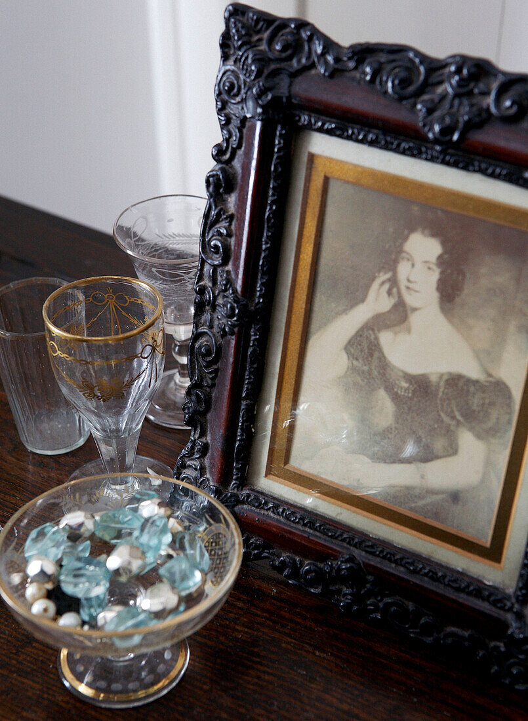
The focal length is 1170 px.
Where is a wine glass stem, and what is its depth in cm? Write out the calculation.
Position in the image: (181, 362)
Opposite edges: (180, 340), (182, 387)
Apparent span = sqrt((182 - 180)^2 + (387 - 340)^2) = 47 px
Physical span: about 2.6 cm
Distance = focal length * physical span / apparent span = 1170 * 2.6 / 47 = 64.7 cm
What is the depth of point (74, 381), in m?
0.531
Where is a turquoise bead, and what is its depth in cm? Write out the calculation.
Position in the image: (84, 577)
Opposite edges: (58, 577), (109, 577)
Apparent span = 109 - 58 = 51 px
Physical span: about 2.1 cm
Distance = focal length * physical span / apparent span = 1170 * 2.1 / 51 = 48.2 cm
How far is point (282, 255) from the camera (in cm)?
49.0
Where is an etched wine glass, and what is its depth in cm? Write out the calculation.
Position in the image: (174, 280)
Opposite edges: (163, 195), (176, 427)
Apparent span = sqrt((176 - 163)^2 + (427 - 195)^2) = 232 px
Physical span: about 12.6 cm
Distance = focal length * physical span / apparent span = 1170 * 12.6 / 232 = 63.5 cm
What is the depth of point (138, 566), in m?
0.493
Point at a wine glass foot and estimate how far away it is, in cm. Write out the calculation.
Position in the image: (123, 675)
Opposite edges: (63, 680), (185, 669)
Apparent span = sqrt((185 - 63)^2 + (680 - 669)^2) = 122 px
Physical span: about 5.2 cm
Distance = focal length * physical span / apparent span = 1170 * 5.2 / 122 = 49.9 cm
